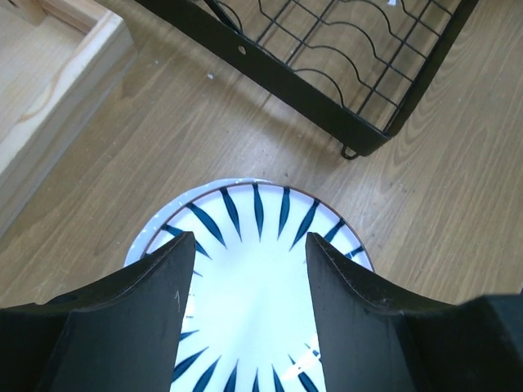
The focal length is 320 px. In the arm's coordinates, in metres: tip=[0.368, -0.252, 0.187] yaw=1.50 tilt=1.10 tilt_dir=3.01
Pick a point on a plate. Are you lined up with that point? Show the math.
Plate: at (253, 286)
Going straight down, the gripper lands at: (239, 254)
Offset right in the picture ≈ 0.013 m
Offset up in the picture ≈ -0.025 m
Picture right, in the arm's axes = (cos(yaw), sin(yaw)) = (cos(1.50), sin(1.50)) = (0.071, 0.997)
Picture up, in the arm's axes = (-sin(yaw), cos(yaw)) = (-0.997, 0.071)
Move = offset right × picture right + offset up × picture up = 0.013 × (0.071, 0.997) + (-0.025) × (-0.997, 0.071) = (0.026, 0.011) m
Target = tip + move = (0.368, -0.252) + (0.026, 0.011) = (0.394, -0.241) m
Distance to move = √(0.026² + 0.011²) = 0.028 m
Lined up (within 0.02 m)? 0.028 ≥ 0.02, so no
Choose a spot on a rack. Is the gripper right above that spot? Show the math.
Rack: at (327, 98)
Going straight down, the gripper lands at: (239, 254)
Offset right in the picture ≈ 0.071 m
Offset up in the picture ≈ 0.128 m
Picture right, in the arm's axes = (cos(yaw), sin(yaw)) = (cos(1.50), sin(1.50)) = (0.071, 0.997)
Picture up, in the arm's axes = (-sin(yaw), cos(yaw)) = (-0.997, 0.071)
Move = offset right × picture right + offset up × picture up = 0.071 × (0.071, 0.997) + 0.128 × (-0.997, 0.071) = (-0.123, 0.080) m
Target = tip + move = (0.368, -0.252) + (-0.123, 0.080) = (0.245, -0.172) m
Distance to move = √((-0.123)² + 0.080²) = 0.147 m
Lined up (within 0.02 m)? 0.147 ≥ 0.02, so no
